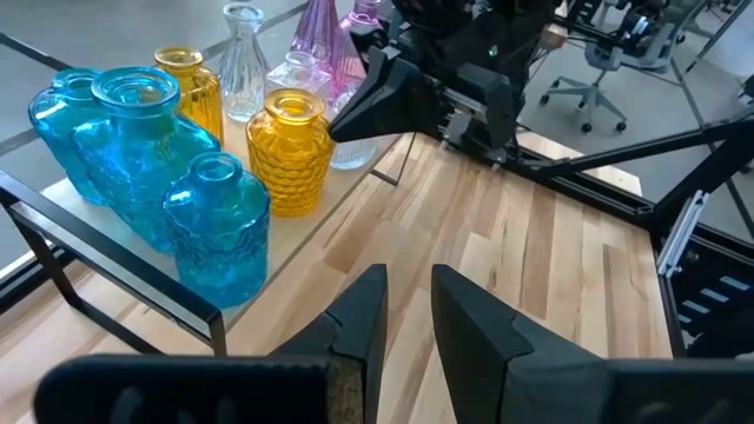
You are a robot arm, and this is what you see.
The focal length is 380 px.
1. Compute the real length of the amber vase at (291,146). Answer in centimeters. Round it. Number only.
11
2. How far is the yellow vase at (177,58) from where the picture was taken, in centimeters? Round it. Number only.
31
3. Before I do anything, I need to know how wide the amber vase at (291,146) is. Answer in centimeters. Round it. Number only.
7
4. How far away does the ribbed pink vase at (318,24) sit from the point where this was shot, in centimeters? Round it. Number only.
46
